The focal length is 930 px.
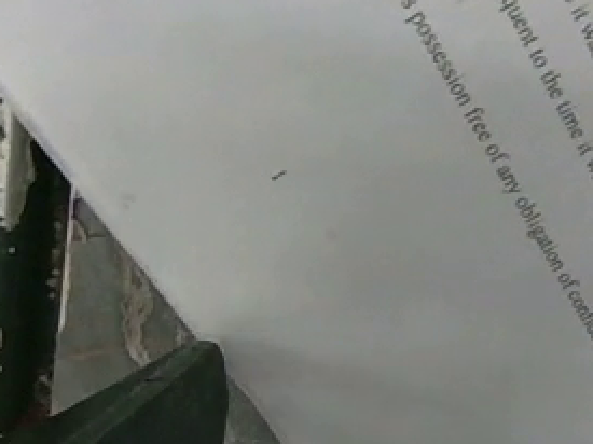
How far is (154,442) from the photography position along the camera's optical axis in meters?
0.12

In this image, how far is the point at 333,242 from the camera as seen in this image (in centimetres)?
15.4

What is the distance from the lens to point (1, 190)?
157mm

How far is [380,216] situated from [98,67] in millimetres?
48

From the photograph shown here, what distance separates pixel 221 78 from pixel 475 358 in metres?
0.07

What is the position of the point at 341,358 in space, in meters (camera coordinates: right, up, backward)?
(0.008, -0.024, -0.163)

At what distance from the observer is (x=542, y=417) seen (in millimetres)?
167

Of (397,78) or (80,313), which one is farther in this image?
(80,313)

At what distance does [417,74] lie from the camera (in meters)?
0.14

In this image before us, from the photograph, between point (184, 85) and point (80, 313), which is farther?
point (80, 313)

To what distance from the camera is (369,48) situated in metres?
0.14

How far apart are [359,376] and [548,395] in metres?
0.04

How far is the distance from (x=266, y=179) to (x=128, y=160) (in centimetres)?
2.1

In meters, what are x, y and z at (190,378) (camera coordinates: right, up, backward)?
(-0.014, -0.022, -0.135)

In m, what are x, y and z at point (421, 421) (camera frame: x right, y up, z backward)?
(0.023, -0.036, -0.168)

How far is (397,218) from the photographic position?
0.15 m

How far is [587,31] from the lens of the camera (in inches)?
5.54

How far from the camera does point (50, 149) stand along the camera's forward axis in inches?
5.88

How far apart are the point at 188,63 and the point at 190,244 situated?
1.15 inches

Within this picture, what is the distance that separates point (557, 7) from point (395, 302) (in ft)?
0.18
